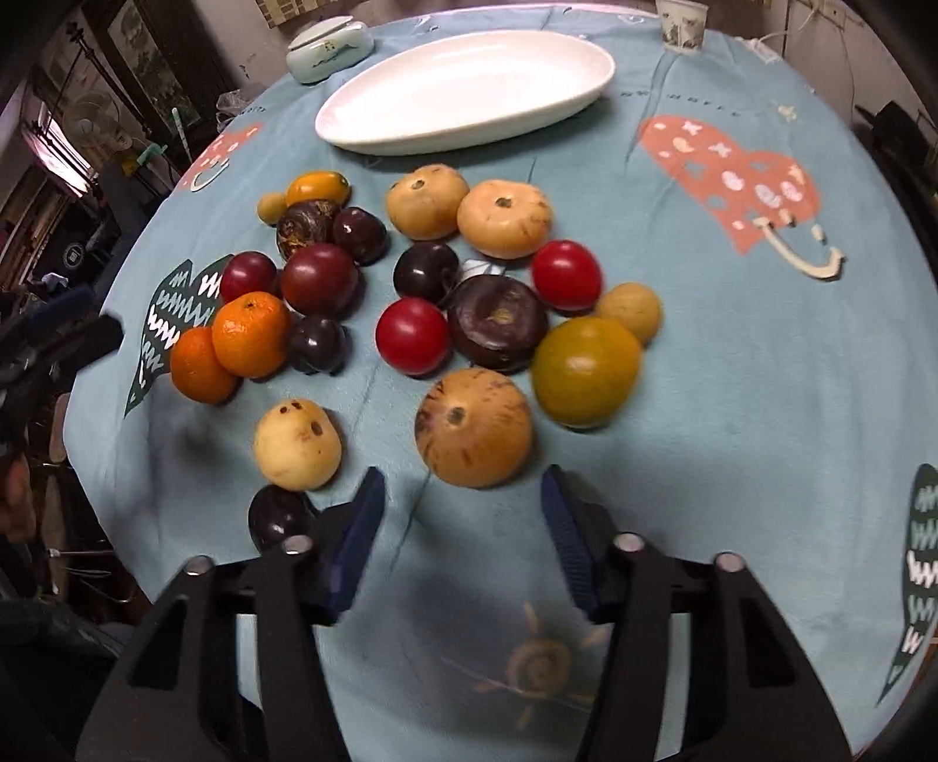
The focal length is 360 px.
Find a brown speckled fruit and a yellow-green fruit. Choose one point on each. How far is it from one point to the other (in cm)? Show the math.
Brown speckled fruit: at (473, 428), depth ≈ 11.2 cm
Yellow-green fruit: at (585, 371), depth ≈ 11.2 cm
Offset across the image ≈ 4.0 cm
Depth offset = 11.2 − 11.2 = 0.0 cm
Straight-line distance = √(offset across the image² + depth offset²) = √(4.0² + 0.0²) = 4.0 cm
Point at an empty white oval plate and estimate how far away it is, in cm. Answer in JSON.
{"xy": [464, 88], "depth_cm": 24.2}
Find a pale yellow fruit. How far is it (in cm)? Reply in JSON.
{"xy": [298, 444], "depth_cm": 12.7}
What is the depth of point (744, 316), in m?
0.135
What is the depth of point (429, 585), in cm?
12.4
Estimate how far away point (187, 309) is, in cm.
22.0
